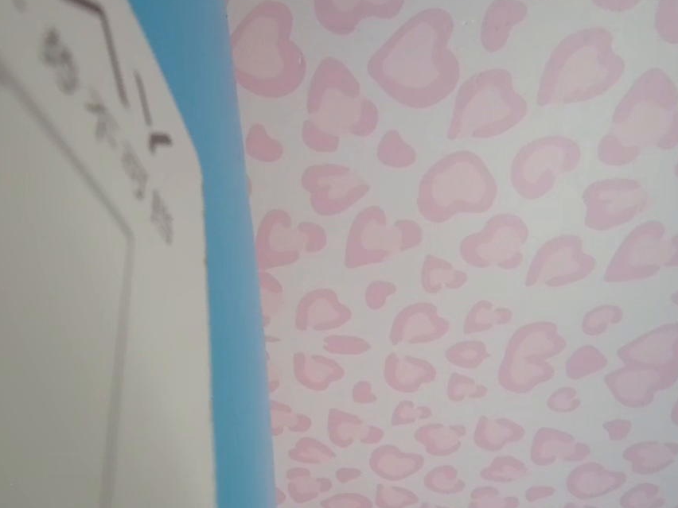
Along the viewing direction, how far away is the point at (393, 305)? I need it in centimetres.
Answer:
60.7 centimetres
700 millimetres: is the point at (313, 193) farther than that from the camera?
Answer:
no
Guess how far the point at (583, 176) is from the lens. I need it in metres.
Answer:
0.535 metres
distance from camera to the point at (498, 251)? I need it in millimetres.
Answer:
574 millimetres
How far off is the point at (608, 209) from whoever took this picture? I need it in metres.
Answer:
0.554 metres
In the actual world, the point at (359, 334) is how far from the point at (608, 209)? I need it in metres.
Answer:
0.271 metres
